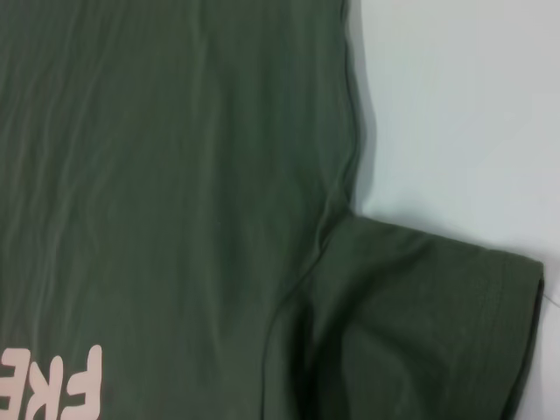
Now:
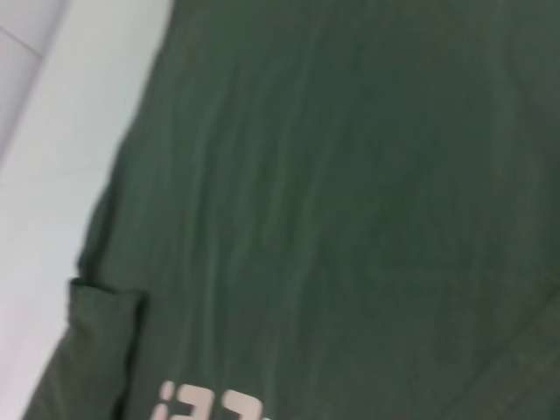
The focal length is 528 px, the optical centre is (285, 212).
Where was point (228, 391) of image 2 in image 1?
[5, 349]
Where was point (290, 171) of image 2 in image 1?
[51, 146]
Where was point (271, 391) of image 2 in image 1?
[40, 340]
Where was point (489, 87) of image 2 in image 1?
[188, 44]
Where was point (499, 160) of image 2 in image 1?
[194, 102]
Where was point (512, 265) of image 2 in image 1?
[202, 184]
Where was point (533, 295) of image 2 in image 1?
[214, 203]
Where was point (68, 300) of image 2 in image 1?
out of view
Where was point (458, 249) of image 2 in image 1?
[168, 181]
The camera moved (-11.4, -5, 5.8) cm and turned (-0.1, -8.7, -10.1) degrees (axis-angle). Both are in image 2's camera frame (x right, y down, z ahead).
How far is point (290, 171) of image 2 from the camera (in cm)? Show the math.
Same point in image 1: (51, 146)
Lens distortion: small
Corrected for the turn = (51, 146) rotated by (0.1, 8.7, 10.1) degrees = (155, 117)
Shift in x = 155 - 290 = -135 px
Pixels from centre = 155 - 285 = -130 px
Depth = (focal length * move right - pixels from centre * move ahead) / shift = (528 * (-11.4) - (-130) * 5.8) / (-135) = (-6019.2 - (-754)) / (-135) = -5265.2 / (-135) = 39.0 cm
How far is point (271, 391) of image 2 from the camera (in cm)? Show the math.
Same point in image 1: (40, 340)
Lens distortion: small
Corrected for the turn = (40, 340) rotated by (0.1, 8.7, 10.1) degrees = (114, 296)
Shift in x = 114 - 271 = -157 px
Pixels from centre = 114 - 285 = -171 px
Depth = (focal length * move right - pixels from centre * move ahead) / shift = (528 * (-11.4) - (-171) * 5.8) / (-157) = (-6019.2 - (-991.8)) / (-157) = -5027.4 / (-157) = 32.0 cm
